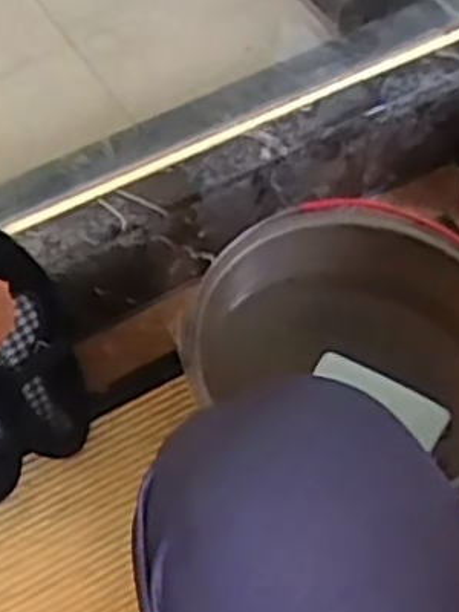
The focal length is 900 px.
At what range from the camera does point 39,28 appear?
120.3 cm

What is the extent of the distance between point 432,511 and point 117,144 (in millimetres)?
603

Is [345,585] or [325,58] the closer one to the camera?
[345,585]

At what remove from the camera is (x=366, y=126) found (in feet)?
3.157

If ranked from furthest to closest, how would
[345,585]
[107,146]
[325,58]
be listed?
[325,58] → [107,146] → [345,585]

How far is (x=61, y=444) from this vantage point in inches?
33.07

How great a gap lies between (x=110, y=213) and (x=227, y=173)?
11.9cm

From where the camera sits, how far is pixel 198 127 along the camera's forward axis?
0.901 meters

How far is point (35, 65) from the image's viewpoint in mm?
1155

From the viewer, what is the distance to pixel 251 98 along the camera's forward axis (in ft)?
3.098

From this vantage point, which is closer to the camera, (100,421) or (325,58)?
(100,421)

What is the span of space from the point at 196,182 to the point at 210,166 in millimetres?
21

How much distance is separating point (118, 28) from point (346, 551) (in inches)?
40.90

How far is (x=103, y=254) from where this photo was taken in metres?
0.868

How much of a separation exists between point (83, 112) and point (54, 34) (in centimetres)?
12.4

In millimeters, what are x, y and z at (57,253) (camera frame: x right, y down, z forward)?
(-157, -47, 822)

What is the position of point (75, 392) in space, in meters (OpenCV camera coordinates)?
(-0.148, 0.083, 0.857)

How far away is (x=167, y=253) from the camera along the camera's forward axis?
0.940 metres

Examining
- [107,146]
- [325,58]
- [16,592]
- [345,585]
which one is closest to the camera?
[345,585]

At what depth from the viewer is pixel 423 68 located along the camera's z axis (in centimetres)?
98.7

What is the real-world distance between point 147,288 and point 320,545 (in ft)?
2.138

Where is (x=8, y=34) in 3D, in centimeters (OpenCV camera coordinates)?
(-28.1, -33.8, 117.8)
